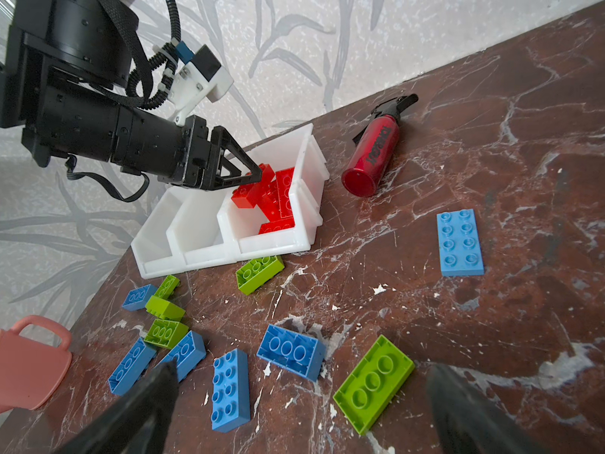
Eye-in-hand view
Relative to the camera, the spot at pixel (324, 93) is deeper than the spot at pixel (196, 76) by 300 mm.
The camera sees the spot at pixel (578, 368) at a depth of 164 mm.
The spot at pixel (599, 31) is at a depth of 316 mm.
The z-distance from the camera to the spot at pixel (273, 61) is 558 mm.
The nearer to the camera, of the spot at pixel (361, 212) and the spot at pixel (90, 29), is the spot at pixel (90, 29).
